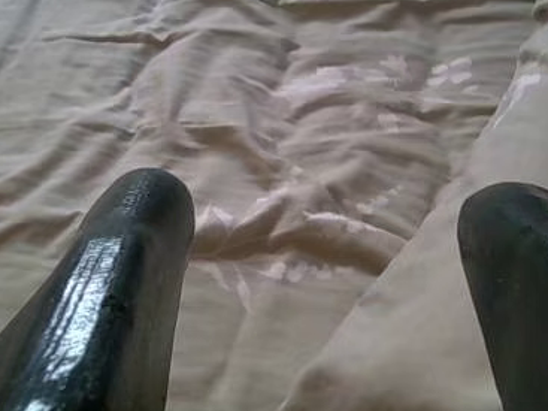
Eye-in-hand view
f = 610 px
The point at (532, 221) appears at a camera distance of 8.2 centimetres.
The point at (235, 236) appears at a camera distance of 46.4 centimetres.
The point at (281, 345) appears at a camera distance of 41.4 centimetres.
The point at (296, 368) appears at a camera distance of 40.2 centimetres.
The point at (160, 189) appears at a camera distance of 9.1 centimetres.
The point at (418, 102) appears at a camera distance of 55.4 centimetres.
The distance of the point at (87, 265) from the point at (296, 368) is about 34.9 centimetres.
